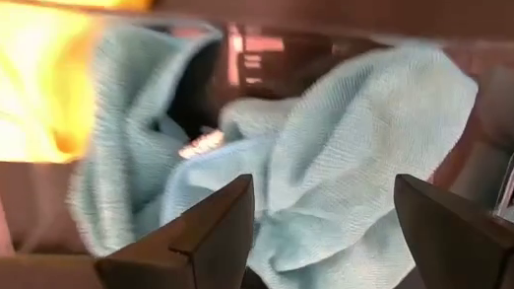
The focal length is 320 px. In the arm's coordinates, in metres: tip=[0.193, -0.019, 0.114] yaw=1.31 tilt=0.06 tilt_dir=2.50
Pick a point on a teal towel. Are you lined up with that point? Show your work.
Teal towel: at (353, 166)
Where the gripper would land: (314, 148)
Offset right in the picture ≈ 0.019 m
Offset up in the picture ≈ -0.008 m
Picture right, in the arm's axes = (cos(yaw), sin(yaw)) = (cos(1.31), sin(1.31)) = (0.258, 0.966)
Picture up, in the arm's axes = (-sin(yaw), cos(yaw)) = (-0.966, 0.258)
Move = offset right × picture right + offset up × picture up = 0.019 × (0.258, 0.966) + (-0.008) × (-0.966, 0.258) = (0.013, 0.016) m
New position = tip + move = (0.193, -0.019) + (0.013, 0.016) = (0.206, -0.003) m
Distance to move = √(0.013² + 0.016²) = 0.021 m
Lined up (within 0.02 m)? 0.021 ≥ 0.02, so no
